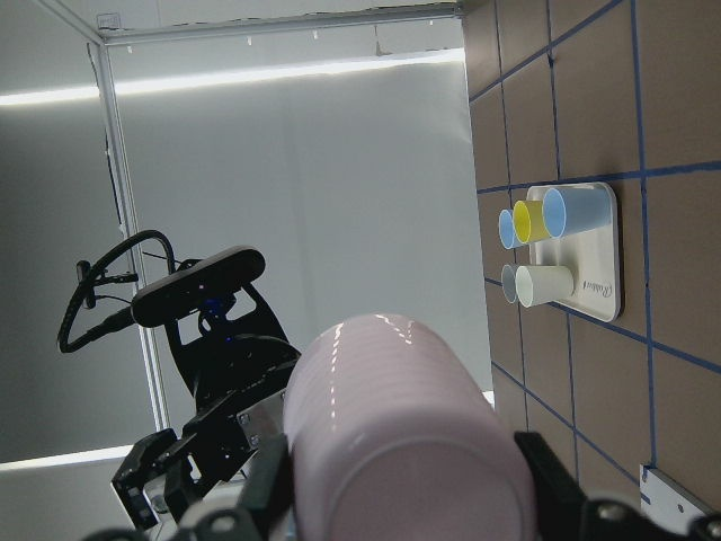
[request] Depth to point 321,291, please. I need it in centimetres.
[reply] 224.8 centimetres or so.
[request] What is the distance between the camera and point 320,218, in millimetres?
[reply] That's 2185 millimetres.
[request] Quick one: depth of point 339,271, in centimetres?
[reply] 223.3 centimetres or so.
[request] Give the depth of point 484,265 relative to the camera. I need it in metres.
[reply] The camera is 1.431 metres from point 484,265.
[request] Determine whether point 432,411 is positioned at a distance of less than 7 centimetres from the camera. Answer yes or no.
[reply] no
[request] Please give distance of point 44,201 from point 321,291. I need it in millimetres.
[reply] The distance is about 1217 millimetres.
